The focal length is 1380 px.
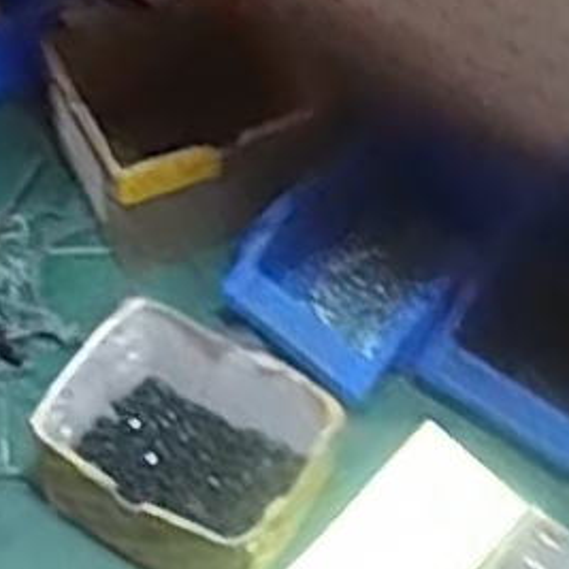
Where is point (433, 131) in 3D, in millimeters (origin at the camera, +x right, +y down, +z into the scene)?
(94, -97, 889)

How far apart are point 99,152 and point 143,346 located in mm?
120

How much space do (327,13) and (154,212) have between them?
0.18m

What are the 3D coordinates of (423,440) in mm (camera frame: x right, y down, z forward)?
(84, 95, 844)

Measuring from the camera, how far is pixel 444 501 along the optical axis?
0.83 meters

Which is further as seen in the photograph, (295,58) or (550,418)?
(295,58)

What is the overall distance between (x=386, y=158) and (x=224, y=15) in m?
0.16

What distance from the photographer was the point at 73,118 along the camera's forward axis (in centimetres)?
84.3

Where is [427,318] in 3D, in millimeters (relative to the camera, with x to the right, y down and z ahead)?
(86, 21, 843)

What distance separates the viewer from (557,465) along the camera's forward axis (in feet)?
2.76

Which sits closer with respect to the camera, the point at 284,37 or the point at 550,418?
the point at 550,418

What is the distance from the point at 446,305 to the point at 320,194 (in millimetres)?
111

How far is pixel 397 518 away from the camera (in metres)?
0.83

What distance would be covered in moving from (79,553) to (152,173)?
23.2cm

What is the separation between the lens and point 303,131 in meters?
0.88

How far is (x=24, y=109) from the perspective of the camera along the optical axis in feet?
3.18

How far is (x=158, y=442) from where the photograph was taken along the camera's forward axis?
83.3 centimetres

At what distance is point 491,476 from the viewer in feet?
2.76

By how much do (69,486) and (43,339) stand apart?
140 mm

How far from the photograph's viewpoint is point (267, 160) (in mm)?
870
